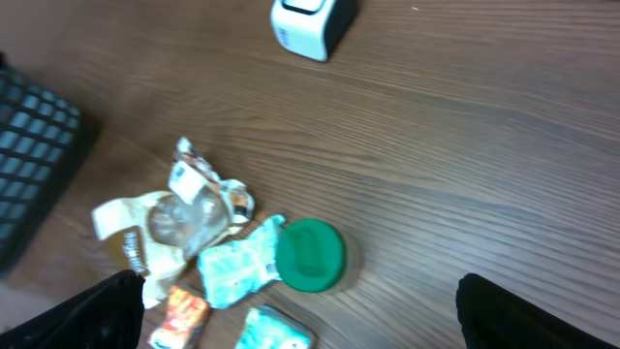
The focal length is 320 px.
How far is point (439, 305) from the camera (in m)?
0.306
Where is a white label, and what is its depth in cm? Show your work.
Location: (186, 183)
Edge pixels: (175, 193), (194, 168)
Apparent span = √((194 - 175)² + (193 - 168)²) = 31 px
Physical span ≈ 4.2 cm
Distance = focal length · physical span / apparent span = 320 · 4.2 / 31 = 43.4 cm
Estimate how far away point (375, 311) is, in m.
0.325
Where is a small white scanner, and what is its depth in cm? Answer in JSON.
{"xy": [311, 22], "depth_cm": 40.3}
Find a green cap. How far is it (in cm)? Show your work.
Location: (311, 250)
Edge pixels: (310, 218), (310, 292)
Apparent span = 292 - 218 = 74 px
Physical span ≈ 6.4 cm
Distance = focal length · physical span / apparent span = 320 · 6.4 / 74 = 27.7 cm
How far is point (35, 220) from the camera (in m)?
0.548
